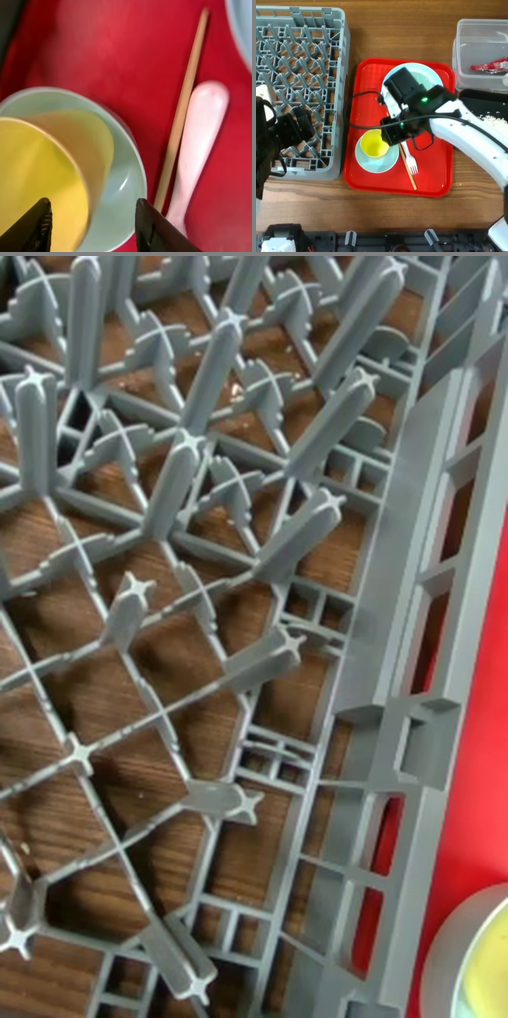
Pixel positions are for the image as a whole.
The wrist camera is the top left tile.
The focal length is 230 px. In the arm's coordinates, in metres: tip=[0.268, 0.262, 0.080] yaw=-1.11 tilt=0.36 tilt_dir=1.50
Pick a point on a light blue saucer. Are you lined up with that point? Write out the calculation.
Light blue saucer: pixel (124, 174)
Spot straight below the gripper: (95, 204)
Error right in the picture ≈ -0.001 m
Error up in the picture ≈ -0.023 m (measured parallel to the ground, though from here the point appears above the landing spot)
Picture right, in the arm's axes = (cos(yaw), sin(yaw)) = (cos(-1.11), sin(-1.11)) = (0.445, -0.896)
Picture up, in the arm's axes = (-sin(yaw), cos(yaw)) = (0.896, 0.445)
Move = error right × picture right + error up × picture up = -0.001 × (0.445, -0.896) + (-0.023) × (0.896, 0.445) = (-0.021, -0.009) m
Target = tip + move = (0.268, 0.262) + (-0.021, -0.009) = (0.247, 0.253) m
Distance to move = √((-0.021)² + (-0.009)²) = 0.023 m
Lined up (within 0.02 m)? 0.023 ≥ 0.02, so no
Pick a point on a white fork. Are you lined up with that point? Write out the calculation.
White fork: pixel (197, 133)
Spot straight below the gripper: (95, 204)
Error right in the picture ≈ 0.046 m
Error up in the picture ≈ 0.016 m
Picture right, in the arm's axes = (cos(yaw), sin(yaw)) = (cos(-1.11), sin(-1.11)) = (0.445, -0.896)
Picture up, in the arm's axes = (-sin(yaw), cos(yaw)) = (0.896, 0.445)
Move = error right × picture right + error up × picture up = 0.046 × (0.445, -0.896) + 0.016 × (0.896, 0.445) = (0.035, -0.034) m
Target = tip + move = (0.268, 0.262) + (0.035, -0.034) = (0.303, 0.228) m
Distance to move = √(0.035² + (-0.034)²) = 0.049 m
Lined up (within 0.02 m)? 0.049 ≥ 0.02, so no
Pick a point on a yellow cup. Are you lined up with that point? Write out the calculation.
Yellow cup: pixel (22, 174)
Spot straight below the gripper: (95, 204)
Error right in the picture ≈ -0.062 m
Error up in the picture ≈ -0.013 m (measured parallel to the ground, though from here the point appears above the landing spot)
Picture right, in the arm's axes = (cos(yaw), sin(yaw)) = (cos(-1.11), sin(-1.11)) = (0.445, -0.896)
Picture up, in the arm's axes = (-sin(yaw), cos(yaw)) = (0.896, 0.445)
Move = error right × picture right + error up × picture up = -0.062 × (0.445, -0.896) + (-0.013) × (0.896, 0.445) = (-0.039, 0.050) m
Target = tip + move = (0.268, 0.262) + (-0.039, 0.050) = (0.229, 0.312) m
Distance to move = √((-0.039)² + 0.050²) = 0.063 m
Lined up (within 0.02 m)? 0.063 ≥ 0.02, so no
